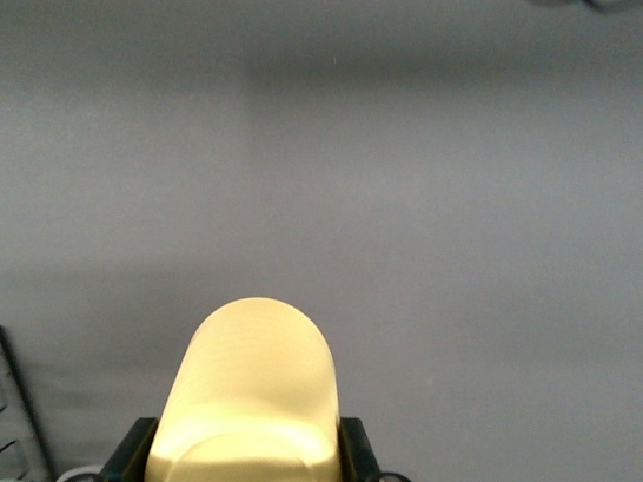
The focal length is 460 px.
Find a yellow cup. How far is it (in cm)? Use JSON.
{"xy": [244, 476], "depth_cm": 13.5}
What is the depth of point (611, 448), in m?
0.529
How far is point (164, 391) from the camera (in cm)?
53.4
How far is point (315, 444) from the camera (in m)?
0.136
